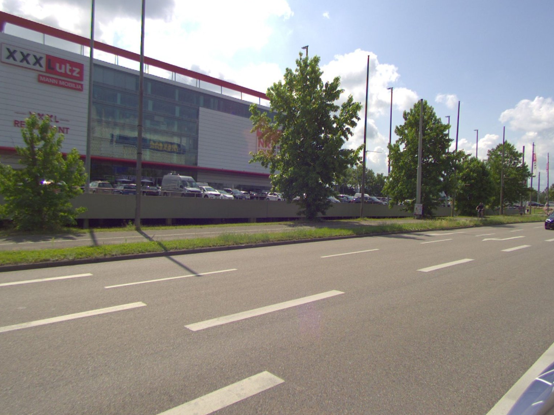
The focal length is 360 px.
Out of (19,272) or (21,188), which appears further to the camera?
(21,188)

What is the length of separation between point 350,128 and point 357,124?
513 millimetres

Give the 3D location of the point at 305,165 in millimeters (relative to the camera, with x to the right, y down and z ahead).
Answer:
(1717, -2500, 22334)

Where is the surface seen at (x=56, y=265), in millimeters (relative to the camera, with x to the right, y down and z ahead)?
(-5025, 1279, 8005)

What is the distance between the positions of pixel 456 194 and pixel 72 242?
118ft

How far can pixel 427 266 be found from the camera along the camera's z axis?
346 inches

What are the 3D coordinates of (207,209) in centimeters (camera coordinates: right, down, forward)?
(-457, 13, 2350)

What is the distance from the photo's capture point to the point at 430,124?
31732mm

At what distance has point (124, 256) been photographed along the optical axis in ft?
29.8

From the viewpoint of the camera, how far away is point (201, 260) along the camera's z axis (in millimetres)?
9055

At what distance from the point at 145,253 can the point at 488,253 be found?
9.98 metres

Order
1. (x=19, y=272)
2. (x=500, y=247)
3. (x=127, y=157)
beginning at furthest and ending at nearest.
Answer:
(x=127, y=157) > (x=500, y=247) > (x=19, y=272)

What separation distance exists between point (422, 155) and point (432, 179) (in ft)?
7.33

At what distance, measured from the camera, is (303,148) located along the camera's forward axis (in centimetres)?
2163

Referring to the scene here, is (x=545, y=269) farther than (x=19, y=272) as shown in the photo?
Yes

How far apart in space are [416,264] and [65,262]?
27.3 feet

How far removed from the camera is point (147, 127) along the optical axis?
74.7 m

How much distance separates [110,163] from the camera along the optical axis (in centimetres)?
6698

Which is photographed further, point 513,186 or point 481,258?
point 513,186

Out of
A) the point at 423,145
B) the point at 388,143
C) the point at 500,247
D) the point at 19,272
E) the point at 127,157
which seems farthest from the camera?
the point at 127,157

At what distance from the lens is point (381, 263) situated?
9187mm

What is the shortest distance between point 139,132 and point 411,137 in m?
25.3

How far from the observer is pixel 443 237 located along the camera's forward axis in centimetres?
1675
